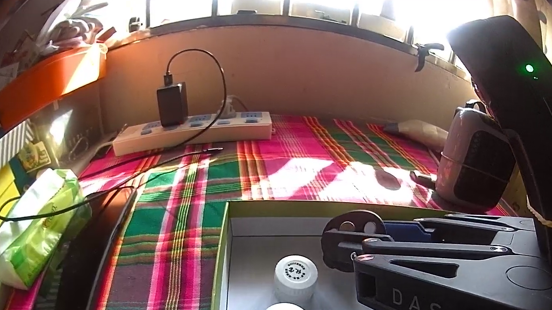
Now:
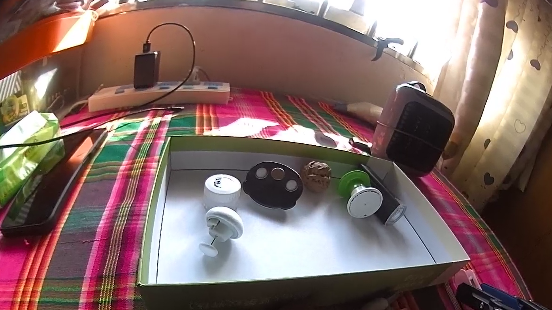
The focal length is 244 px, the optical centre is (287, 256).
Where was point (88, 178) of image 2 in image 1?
[121, 259]
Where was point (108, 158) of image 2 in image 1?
[141, 230]
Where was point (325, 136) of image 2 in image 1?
[386, 173]
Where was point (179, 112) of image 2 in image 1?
[218, 155]
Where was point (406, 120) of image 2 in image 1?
[474, 153]
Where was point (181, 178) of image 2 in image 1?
[234, 263]
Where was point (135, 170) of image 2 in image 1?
[176, 250]
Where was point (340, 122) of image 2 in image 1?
[395, 148]
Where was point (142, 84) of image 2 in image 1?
[170, 121]
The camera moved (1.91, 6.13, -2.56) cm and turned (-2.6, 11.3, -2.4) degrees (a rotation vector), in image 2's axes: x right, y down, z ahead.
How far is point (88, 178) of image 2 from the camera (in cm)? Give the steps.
In image 1: (121, 259)
Lens distortion: too large to triangulate
Depth ≈ 16.1 cm
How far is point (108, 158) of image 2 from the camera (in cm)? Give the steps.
In image 1: (141, 230)
Lens distortion: too large to triangulate
Depth ≈ 18.3 cm
